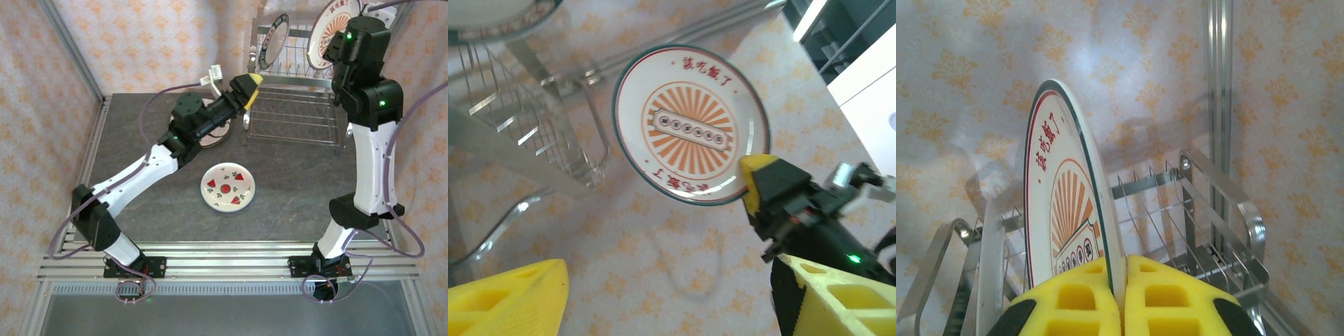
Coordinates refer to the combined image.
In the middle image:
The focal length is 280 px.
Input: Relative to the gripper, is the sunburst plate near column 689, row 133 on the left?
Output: No.
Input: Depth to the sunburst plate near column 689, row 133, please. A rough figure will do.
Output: 293 millimetres.
